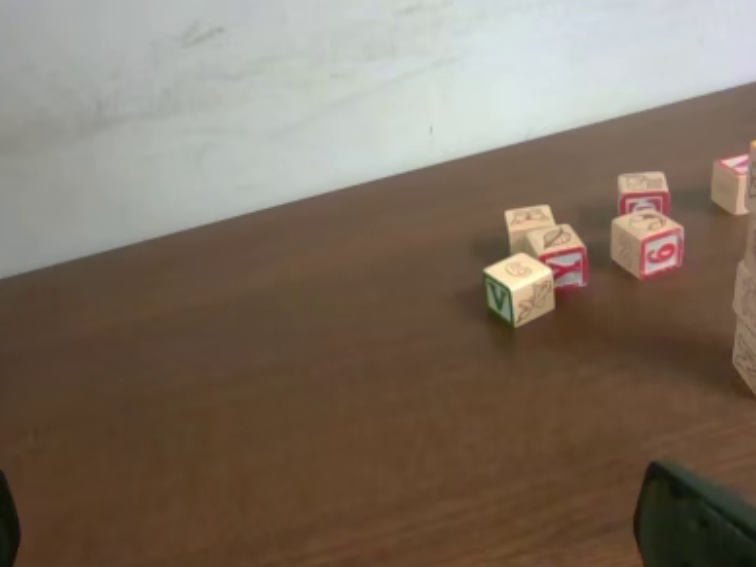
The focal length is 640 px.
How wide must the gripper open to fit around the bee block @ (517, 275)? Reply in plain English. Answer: 4.2 centimeters
